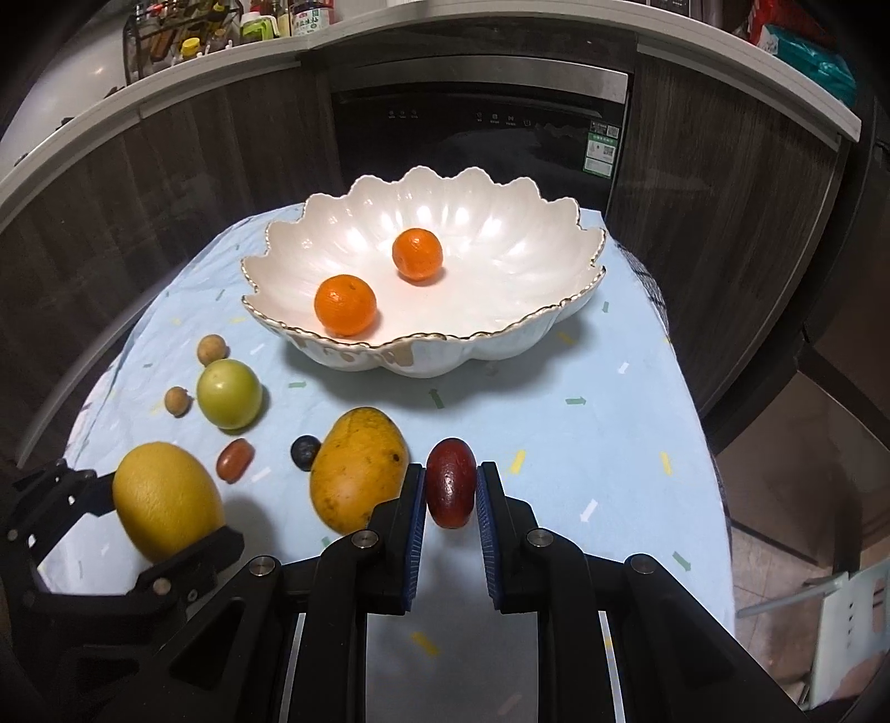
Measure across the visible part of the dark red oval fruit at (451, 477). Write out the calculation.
Real size ≈ 3.3 cm
Edges: (451, 437), (451, 529)
Size in pixels = 529 - 437 = 92 px
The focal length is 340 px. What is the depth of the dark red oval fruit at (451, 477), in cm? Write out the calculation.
Distance = focal length * real size / size in pixels = 340 * 3.3 / 92 = 12.2 cm
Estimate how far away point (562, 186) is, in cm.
44.6
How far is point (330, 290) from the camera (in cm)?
22.1
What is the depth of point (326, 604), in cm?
5.3
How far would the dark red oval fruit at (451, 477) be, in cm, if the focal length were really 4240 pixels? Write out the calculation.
Distance = focal length * real size / size in pixels = 4240 * 3.3 / 92 = 152.1 cm
